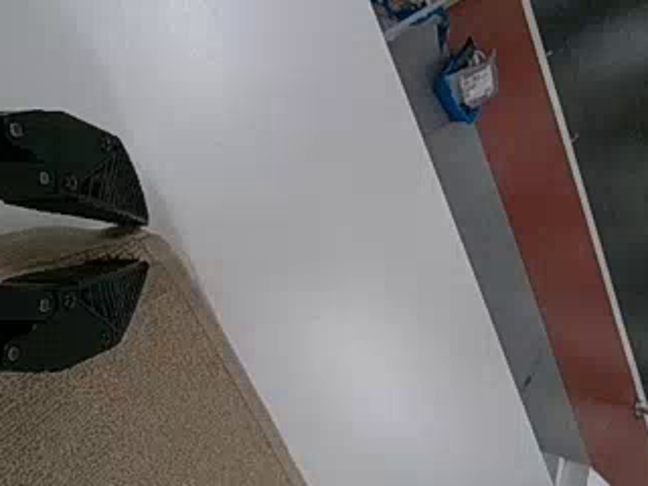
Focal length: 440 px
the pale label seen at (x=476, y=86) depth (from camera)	69.4 inches.
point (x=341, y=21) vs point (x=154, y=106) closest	Point (x=154, y=106).
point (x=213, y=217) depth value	9.8 inches.
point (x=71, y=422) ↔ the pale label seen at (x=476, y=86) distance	73.4 inches.
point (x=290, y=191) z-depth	11.2 inches.
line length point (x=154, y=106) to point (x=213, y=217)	2.7 inches.
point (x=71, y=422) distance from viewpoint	7.6 inches.
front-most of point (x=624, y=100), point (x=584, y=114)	Point (x=584, y=114).
